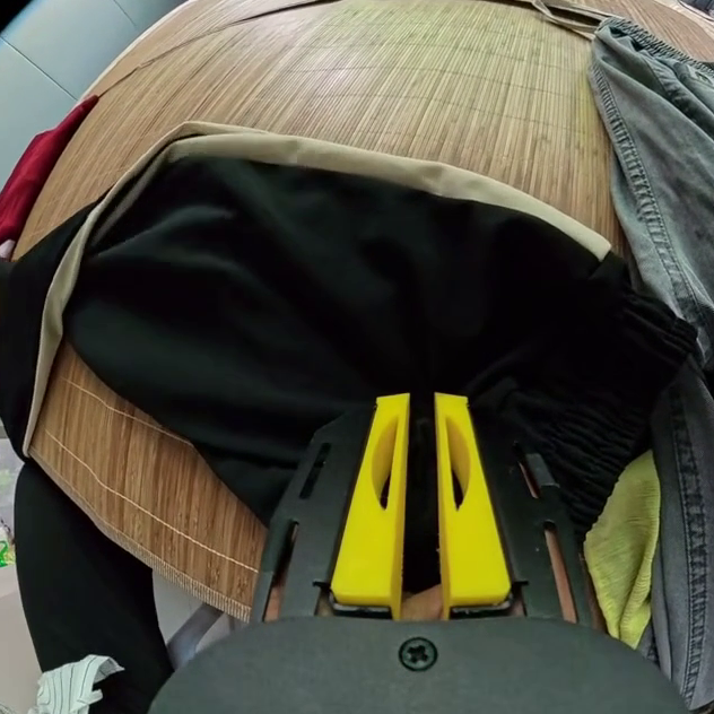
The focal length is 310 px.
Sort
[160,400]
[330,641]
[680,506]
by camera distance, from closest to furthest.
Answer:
1. [330,641]
2. [680,506]
3. [160,400]

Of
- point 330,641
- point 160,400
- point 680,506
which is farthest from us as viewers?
point 160,400

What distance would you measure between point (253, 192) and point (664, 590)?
0.42 m

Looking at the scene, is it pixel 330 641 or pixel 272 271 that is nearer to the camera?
pixel 330 641

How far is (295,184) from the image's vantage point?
0.768 feet

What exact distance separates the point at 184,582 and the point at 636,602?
0.38m

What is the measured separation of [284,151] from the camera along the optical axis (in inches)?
9.01

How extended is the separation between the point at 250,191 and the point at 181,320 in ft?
0.36

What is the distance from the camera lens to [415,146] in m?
0.26

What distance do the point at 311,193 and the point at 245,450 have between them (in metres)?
0.19

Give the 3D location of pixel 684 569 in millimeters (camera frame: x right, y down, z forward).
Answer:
(213, 135, 97)

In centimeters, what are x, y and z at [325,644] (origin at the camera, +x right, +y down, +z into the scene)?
(-0.9, 5.0, 4.2)

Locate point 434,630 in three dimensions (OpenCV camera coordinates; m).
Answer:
(0.012, 0.048, 0.041)

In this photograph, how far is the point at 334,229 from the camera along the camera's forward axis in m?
0.22

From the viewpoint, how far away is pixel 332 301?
0.682 feet

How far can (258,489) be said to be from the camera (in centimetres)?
19.5

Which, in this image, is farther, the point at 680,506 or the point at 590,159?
the point at 590,159

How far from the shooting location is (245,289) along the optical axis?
22.7cm

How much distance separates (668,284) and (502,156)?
0.19 metres

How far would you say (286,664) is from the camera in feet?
0.13

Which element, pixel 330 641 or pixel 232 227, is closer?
pixel 330 641

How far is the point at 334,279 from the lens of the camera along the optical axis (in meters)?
0.21

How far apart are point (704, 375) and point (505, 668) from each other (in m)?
0.20
